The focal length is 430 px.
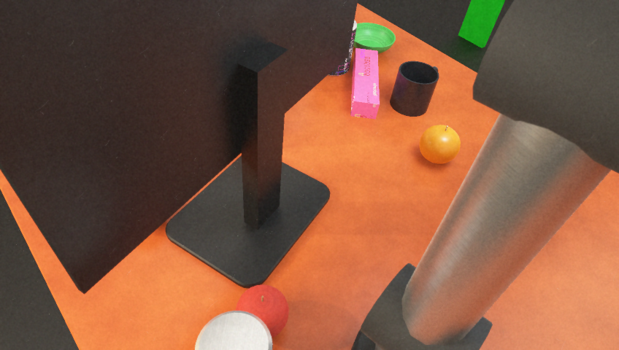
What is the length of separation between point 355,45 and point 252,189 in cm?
54.5

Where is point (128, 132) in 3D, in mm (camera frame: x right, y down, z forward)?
(-146, -34, 343)

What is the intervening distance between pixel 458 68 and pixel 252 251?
678 millimetres

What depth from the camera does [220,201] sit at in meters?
0.650

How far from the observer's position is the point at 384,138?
31.35 inches

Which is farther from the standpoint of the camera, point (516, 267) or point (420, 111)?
point (420, 111)

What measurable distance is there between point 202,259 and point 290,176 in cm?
19.8

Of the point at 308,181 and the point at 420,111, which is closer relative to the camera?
the point at 308,181

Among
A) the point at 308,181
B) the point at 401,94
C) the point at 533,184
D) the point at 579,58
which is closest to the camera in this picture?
the point at 579,58

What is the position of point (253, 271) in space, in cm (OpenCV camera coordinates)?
(-7.5, 13.0, 57.5)

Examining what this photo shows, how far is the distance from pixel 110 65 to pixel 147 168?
112 mm

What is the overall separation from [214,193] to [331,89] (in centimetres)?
36.4

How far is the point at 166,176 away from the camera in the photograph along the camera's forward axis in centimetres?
41.5

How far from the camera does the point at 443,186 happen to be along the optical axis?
0.727 m

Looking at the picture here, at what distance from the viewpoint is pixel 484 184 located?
10.37 inches

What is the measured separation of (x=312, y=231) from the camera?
25.18 inches

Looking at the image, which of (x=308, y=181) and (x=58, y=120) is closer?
(x=58, y=120)

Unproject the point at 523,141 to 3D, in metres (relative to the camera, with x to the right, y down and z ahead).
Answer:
(0.116, -0.018, 0.231)

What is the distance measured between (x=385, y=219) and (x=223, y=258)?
25.5 centimetres

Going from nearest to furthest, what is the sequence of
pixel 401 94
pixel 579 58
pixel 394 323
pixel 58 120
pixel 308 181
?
pixel 579 58 → pixel 58 120 → pixel 394 323 → pixel 308 181 → pixel 401 94

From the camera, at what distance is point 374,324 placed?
1.339 ft

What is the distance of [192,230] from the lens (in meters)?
0.611

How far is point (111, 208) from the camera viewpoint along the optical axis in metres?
0.367
